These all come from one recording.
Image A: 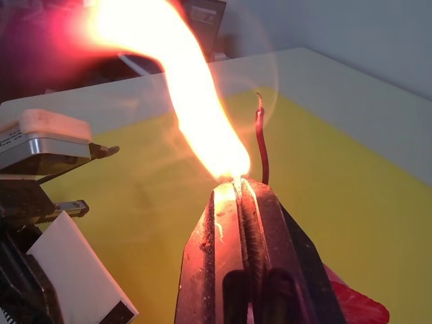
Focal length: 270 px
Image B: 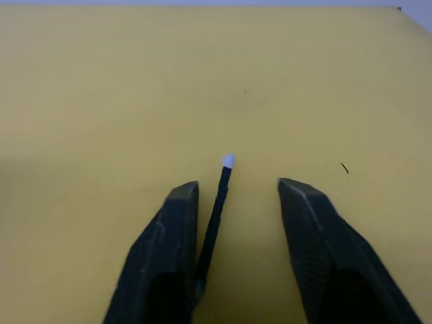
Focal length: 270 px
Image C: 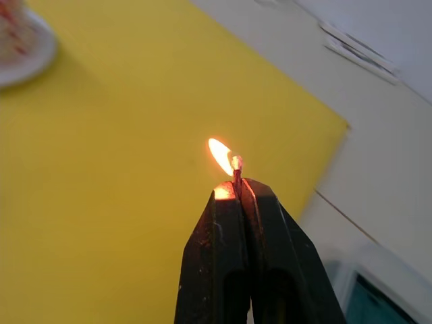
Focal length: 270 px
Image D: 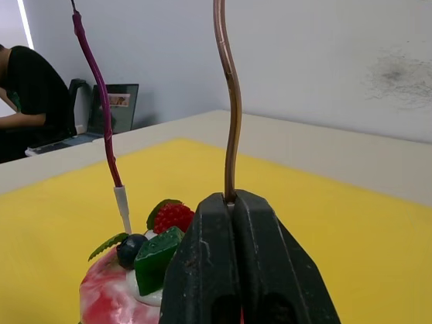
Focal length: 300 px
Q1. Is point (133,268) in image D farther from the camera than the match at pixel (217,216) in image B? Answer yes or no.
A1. Yes.

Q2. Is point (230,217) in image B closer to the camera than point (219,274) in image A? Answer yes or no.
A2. No.

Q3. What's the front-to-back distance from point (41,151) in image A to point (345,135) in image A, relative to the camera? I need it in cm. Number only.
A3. 27.7

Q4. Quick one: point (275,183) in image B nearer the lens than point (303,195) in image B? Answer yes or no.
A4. No.

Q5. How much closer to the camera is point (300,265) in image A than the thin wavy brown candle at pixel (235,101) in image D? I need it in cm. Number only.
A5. 3.4

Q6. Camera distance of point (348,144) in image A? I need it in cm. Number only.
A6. 39.3

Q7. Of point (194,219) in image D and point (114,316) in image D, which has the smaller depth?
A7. point (194,219) in image D

